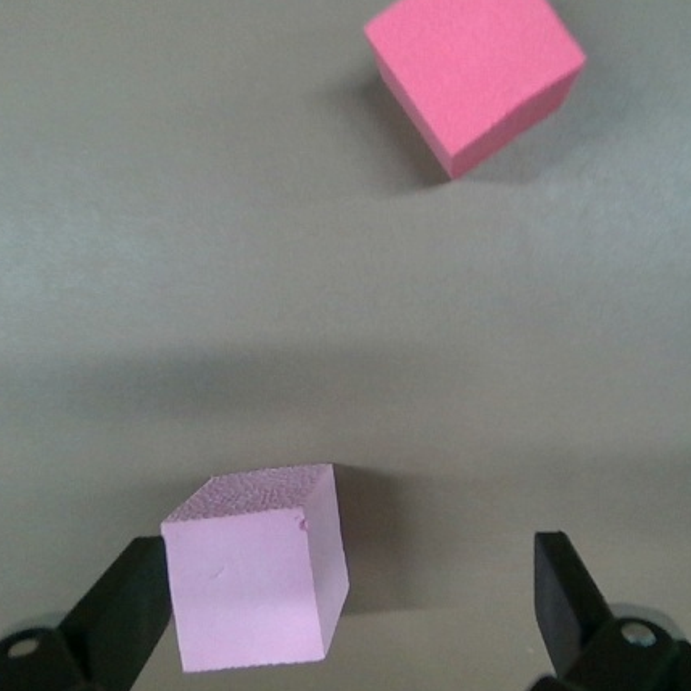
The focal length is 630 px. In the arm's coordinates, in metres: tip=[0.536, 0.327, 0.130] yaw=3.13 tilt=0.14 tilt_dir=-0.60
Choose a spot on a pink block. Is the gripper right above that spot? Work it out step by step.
Pink block: at (252, 545)
Where the gripper would land: (401, 430)
Offset right in the picture ≈ -0.051 m
Offset up in the picture ≈ -0.031 m
Picture right, in the arm's axes = (cos(yaw), sin(yaw)) = (cos(3.13), sin(3.13)) = (-1.000, 0.012)
Picture up, in the arm's axes = (-sin(yaw), cos(yaw)) = (-0.012, -1.000)
Move = offset right · picture right + offset up · picture up = -0.051 · (-1.000, 0.012) + (-0.031) · (-0.012, -1.000) = (0.051, 0.030) m
New position = tip + move = (0.536, 0.327) + (0.051, 0.030) = (0.587, 0.357) m
Length of the move = √(0.051² + 0.030²) = 0.059 m
Lined up (within 0.02 m)? 0.059 ≥ 0.02, so no
